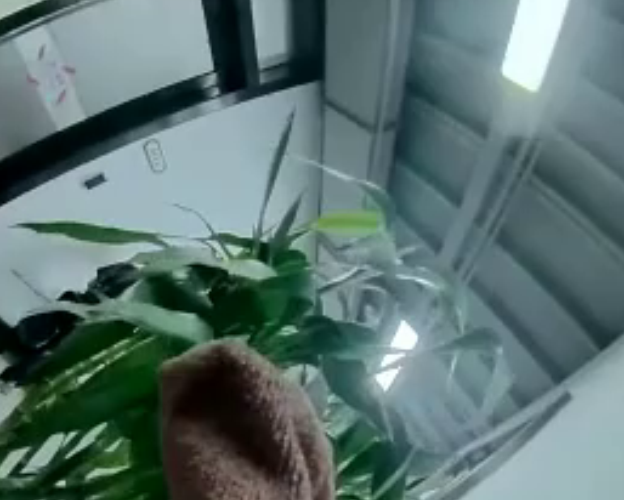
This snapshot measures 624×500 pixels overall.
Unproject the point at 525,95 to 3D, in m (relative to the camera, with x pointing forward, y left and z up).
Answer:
(1.717, -1.040, 0.773)

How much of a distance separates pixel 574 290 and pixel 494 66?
1.275 m

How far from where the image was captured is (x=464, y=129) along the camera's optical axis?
2232 mm

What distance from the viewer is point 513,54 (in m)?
1.478

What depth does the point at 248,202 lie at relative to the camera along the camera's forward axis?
3.320m

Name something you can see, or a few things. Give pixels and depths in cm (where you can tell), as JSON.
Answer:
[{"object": "cloth", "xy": [241, 491], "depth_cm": 7.2}, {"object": "plant", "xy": [195, 319]}]

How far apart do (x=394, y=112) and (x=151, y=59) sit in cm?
163.0

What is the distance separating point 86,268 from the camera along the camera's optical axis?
8.638 feet

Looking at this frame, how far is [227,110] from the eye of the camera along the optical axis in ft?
8.814

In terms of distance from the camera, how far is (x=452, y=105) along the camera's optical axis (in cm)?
224.2

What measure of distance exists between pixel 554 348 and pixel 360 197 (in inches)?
66.38

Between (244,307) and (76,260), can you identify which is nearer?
(244,307)

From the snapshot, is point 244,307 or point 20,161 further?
point 20,161

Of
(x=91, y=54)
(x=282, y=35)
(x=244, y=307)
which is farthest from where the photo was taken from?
(x=282, y=35)

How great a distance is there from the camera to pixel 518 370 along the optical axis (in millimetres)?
2485

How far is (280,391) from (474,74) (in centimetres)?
237.7

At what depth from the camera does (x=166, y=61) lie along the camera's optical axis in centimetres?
237.8

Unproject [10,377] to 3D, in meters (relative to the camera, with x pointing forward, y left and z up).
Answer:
(2.081, 2.278, -0.881)
